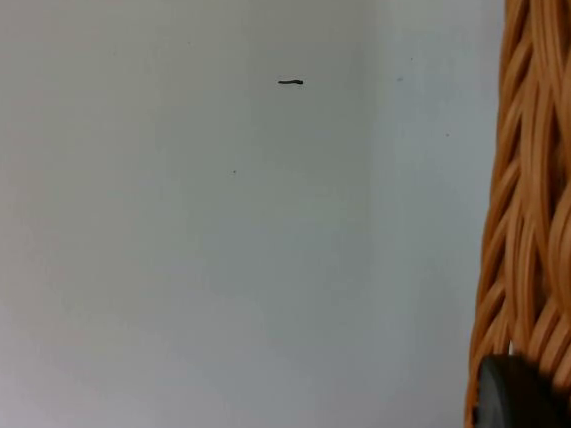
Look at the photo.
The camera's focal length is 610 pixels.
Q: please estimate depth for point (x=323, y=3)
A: 338 mm
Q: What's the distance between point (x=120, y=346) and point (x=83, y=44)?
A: 154 mm
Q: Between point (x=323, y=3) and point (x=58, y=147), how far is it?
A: 158 mm
